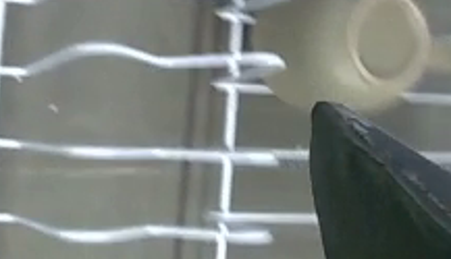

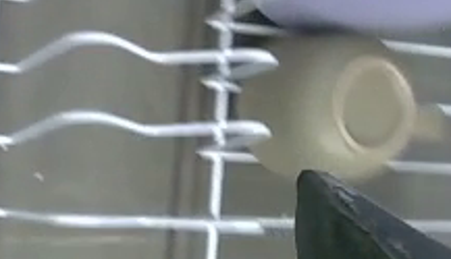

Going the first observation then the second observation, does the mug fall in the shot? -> yes
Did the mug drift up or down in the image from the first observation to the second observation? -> down
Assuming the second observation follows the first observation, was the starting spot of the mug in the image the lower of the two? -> no
